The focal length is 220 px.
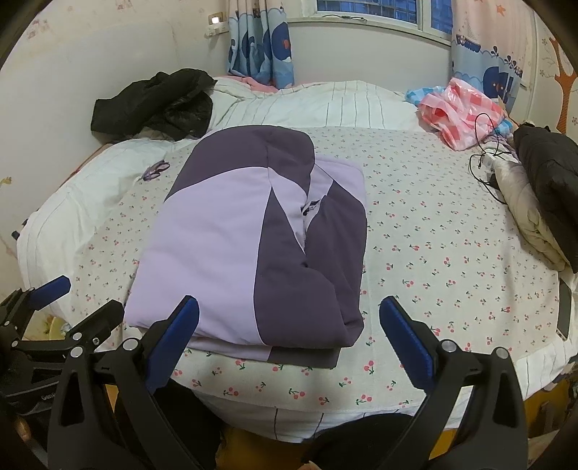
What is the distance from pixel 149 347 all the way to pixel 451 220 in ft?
1.736

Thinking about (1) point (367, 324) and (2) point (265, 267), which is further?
(1) point (367, 324)

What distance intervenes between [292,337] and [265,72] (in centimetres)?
124.6

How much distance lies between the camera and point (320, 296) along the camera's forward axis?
188mm

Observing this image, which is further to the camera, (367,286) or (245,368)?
(367,286)

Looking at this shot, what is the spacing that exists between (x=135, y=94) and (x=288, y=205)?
0.871 metres

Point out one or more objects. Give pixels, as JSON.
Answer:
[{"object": "phone", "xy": [564, 311]}]

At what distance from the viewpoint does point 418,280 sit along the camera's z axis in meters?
0.302

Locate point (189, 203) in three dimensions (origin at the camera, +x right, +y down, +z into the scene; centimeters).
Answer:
(-12.0, -4.3, 25.3)

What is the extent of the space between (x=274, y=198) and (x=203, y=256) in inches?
4.01

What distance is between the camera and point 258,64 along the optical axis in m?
0.922

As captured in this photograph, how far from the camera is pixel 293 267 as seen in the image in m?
0.199

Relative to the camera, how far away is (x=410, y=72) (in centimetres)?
85.8

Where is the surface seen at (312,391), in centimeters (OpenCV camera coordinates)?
(2.9, 17.5, 21.1)

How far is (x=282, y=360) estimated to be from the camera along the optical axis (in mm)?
231

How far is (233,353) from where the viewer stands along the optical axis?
23.1cm

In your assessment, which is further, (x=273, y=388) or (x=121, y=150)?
(x=121, y=150)

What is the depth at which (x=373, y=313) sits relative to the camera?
0.274m
